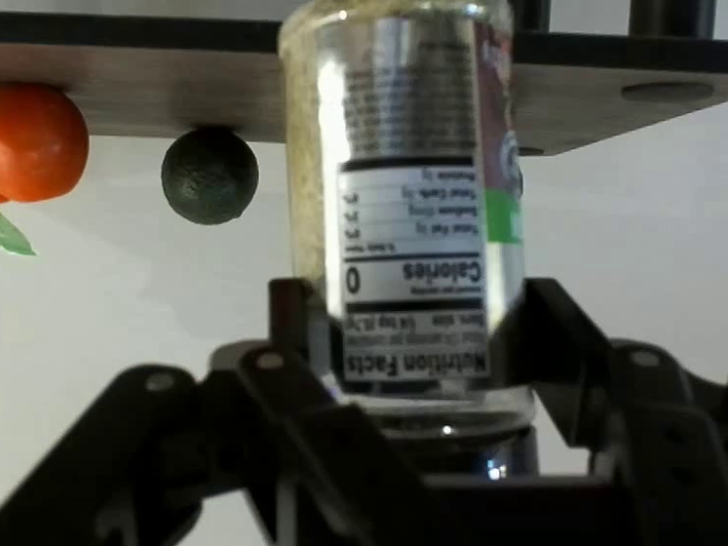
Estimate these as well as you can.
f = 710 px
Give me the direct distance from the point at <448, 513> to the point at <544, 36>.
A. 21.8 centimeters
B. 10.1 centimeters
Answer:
A
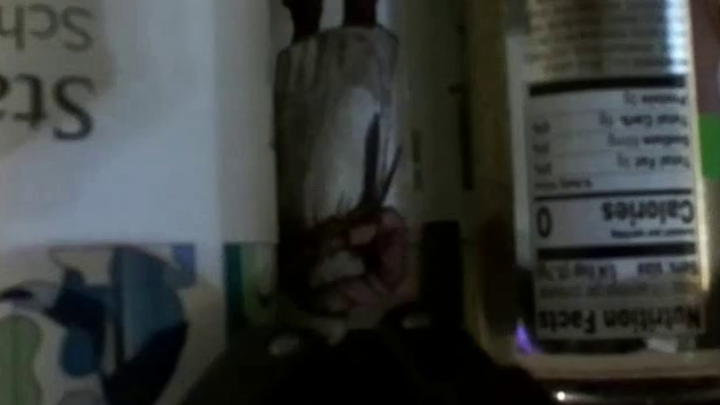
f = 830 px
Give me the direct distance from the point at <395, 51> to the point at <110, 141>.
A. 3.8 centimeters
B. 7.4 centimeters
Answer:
B
